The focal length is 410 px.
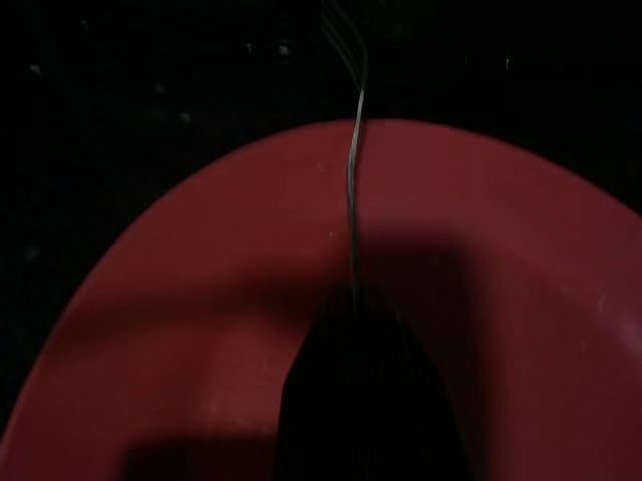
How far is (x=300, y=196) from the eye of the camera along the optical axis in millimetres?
117

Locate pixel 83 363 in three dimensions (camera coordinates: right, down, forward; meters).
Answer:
(-0.056, 0.029, 0.096)

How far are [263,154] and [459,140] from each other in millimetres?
55

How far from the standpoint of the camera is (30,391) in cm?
8.9

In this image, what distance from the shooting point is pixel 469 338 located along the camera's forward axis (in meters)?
0.12

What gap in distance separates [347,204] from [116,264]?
63 mm

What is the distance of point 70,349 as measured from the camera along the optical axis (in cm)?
9.4

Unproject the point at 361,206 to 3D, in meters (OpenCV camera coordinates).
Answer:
(0.011, -0.010, 0.122)

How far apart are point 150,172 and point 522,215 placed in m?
0.12

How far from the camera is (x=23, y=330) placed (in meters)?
0.12

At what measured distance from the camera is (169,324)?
0.352ft

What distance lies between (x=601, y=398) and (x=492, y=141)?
79 mm

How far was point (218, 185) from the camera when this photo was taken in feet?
0.36

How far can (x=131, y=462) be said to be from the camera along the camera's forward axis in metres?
0.10

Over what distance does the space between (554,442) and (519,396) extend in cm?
1.4

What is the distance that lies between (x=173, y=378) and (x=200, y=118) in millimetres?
94

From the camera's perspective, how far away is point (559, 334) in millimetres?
122

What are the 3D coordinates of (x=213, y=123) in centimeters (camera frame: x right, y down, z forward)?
(-4.1, -4.4, 15.4)
